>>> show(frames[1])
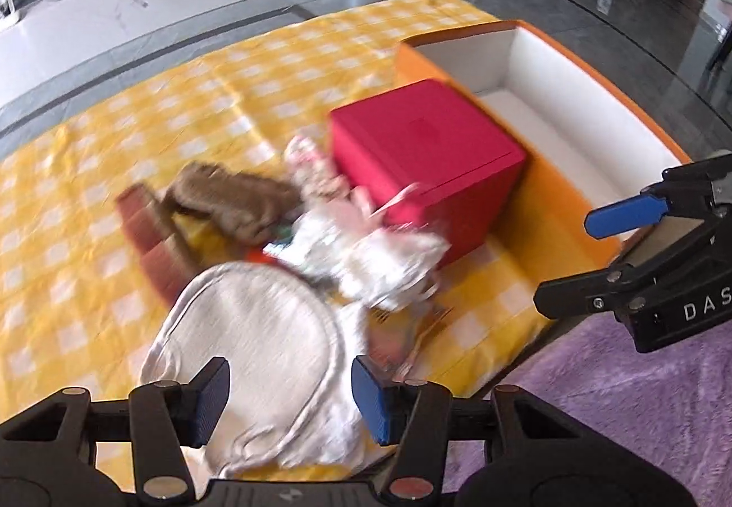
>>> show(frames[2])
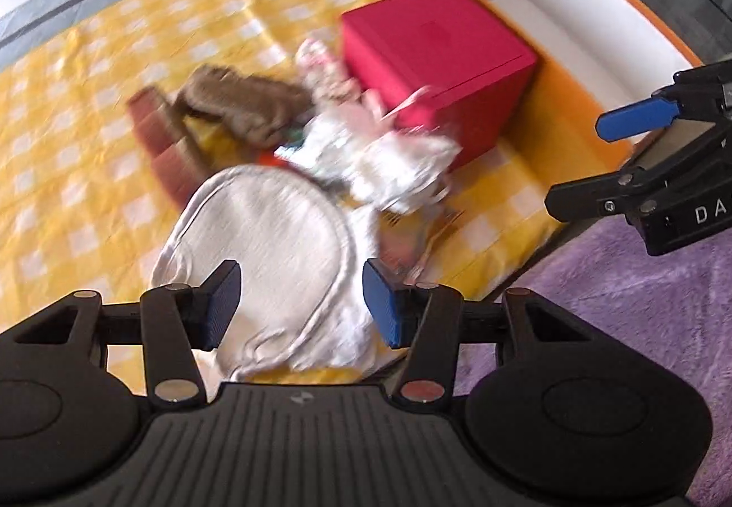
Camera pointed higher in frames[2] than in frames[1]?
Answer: No.
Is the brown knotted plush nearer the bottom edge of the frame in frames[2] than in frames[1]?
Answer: No.
